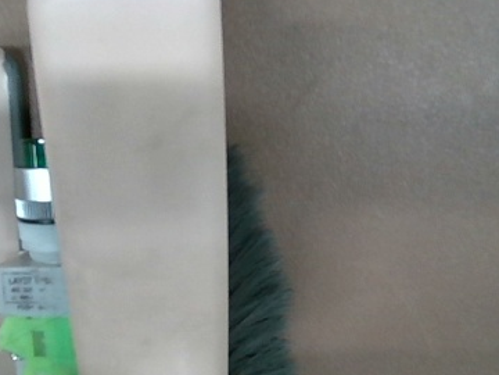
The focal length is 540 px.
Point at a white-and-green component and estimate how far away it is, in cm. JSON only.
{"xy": [35, 321], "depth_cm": 15.1}
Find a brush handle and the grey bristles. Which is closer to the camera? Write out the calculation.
Brush handle: at (128, 181), depth ≈ 11.3 cm
Grey bristles: at (259, 304), depth ≈ 16.8 cm
Compare the depths: 11.3 < 16.8
Closer: brush handle
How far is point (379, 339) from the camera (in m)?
0.17
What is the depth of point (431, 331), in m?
0.17
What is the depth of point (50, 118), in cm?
11.3
